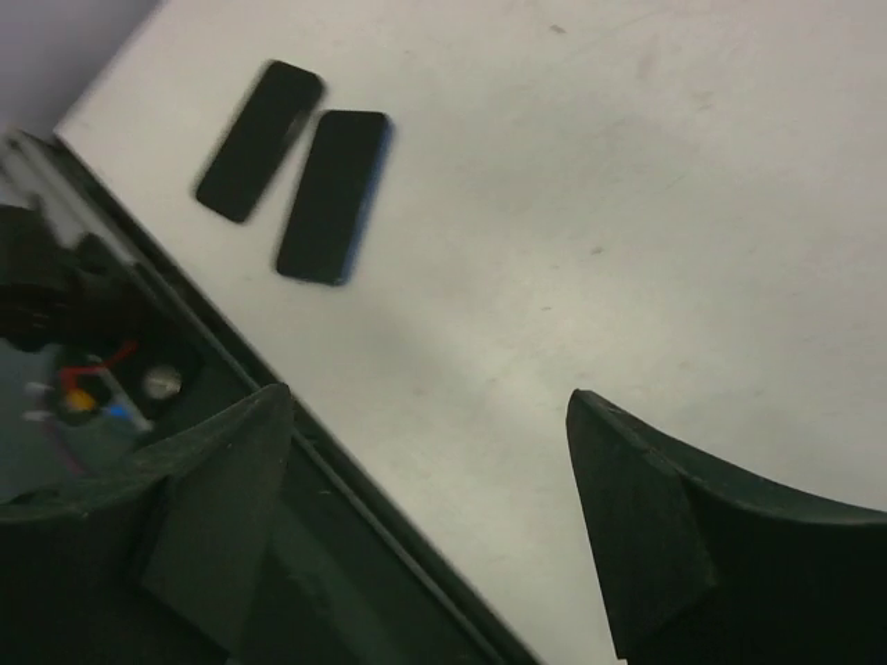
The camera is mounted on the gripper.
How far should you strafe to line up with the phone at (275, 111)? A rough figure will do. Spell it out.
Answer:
six inches to the left
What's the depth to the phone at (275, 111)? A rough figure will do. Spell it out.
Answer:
nineteen inches
